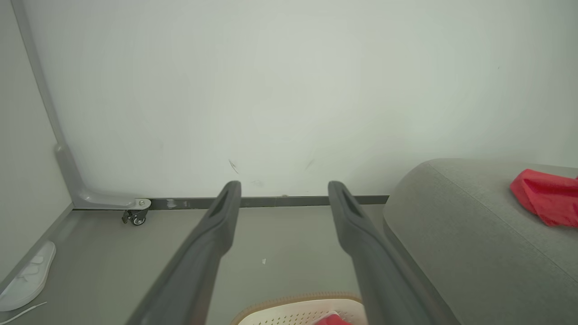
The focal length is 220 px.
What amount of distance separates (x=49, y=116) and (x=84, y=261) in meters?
0.373

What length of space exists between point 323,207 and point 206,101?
57.4 cm

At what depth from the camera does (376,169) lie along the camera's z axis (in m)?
0.843

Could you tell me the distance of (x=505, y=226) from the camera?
39.2 cm

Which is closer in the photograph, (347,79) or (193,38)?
(193,38)

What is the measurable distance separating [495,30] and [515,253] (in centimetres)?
65.6

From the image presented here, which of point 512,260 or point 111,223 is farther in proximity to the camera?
point 111,223

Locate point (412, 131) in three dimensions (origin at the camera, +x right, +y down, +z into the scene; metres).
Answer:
(0.441, -0.089, 0.780)

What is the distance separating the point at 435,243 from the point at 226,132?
2.008 ft

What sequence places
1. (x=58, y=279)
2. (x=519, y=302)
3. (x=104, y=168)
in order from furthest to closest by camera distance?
1. (x=104, y=168)
2. (x=58, y=279)
3. (x=519, y=302)

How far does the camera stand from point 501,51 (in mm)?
669

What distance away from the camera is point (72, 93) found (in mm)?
514

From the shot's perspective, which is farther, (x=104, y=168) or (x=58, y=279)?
(x=104, y=168)

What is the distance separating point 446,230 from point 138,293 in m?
0.722

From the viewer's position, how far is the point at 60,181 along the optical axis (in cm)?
54.4

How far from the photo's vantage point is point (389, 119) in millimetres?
734

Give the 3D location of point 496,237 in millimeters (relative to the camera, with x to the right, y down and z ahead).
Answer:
(394, 154, 395)

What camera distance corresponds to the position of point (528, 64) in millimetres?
711

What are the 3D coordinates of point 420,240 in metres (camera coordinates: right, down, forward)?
(0.334, 0.214, 0.547)

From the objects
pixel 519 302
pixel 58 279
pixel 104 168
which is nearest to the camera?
pixel 519 302

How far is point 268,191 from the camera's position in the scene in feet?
2.596

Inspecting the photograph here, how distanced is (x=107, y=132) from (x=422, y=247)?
2.863 ft

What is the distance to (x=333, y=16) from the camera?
1.795ft
